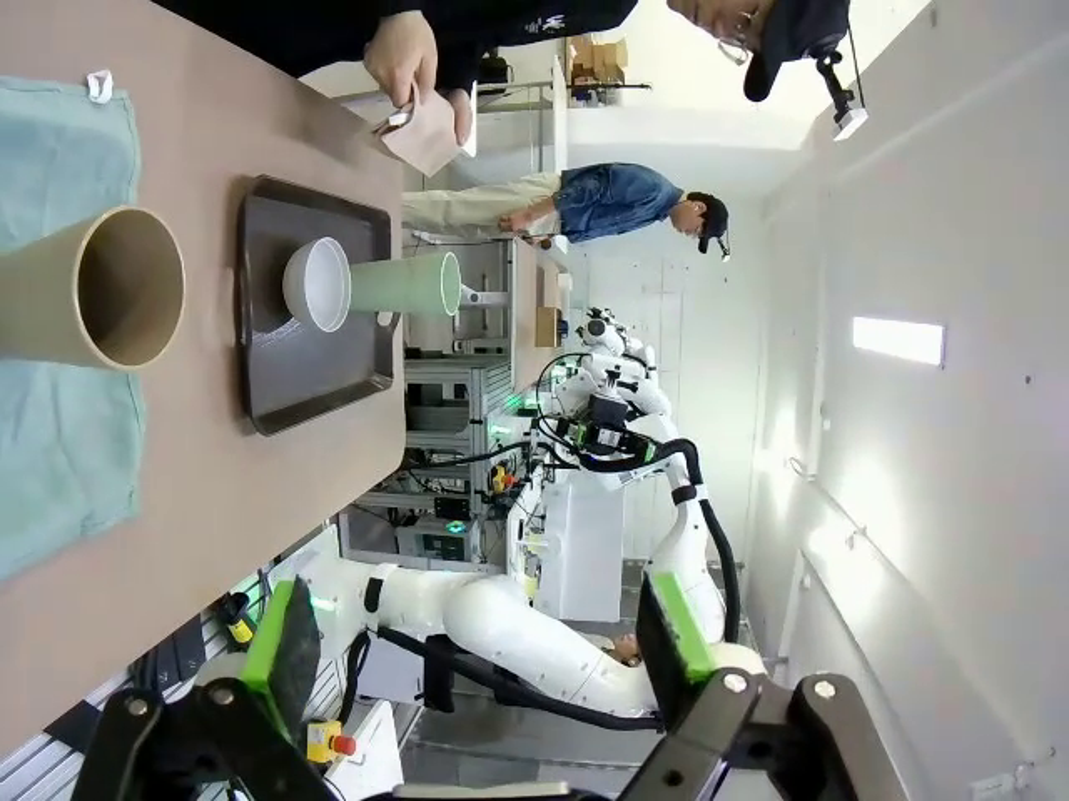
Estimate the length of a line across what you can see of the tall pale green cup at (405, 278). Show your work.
True size: about 7.5 cm
Edges: (404, 312), (406, 257)
Apparent size = sqrt((406 - 404)^2 + (312 - 257)^2) = 55 px
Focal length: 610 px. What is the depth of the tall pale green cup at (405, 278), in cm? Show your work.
Depth = focal length * true size / apparent size = 610 * 7.5 / 55 = 83.2 cm
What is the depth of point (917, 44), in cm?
215.8
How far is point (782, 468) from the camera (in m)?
4.684
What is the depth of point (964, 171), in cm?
193.8
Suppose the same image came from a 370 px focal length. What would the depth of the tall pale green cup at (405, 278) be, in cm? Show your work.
Depth = focal length * true size / apparent size = 370 * 7.5 / 55 = 50.5 cm
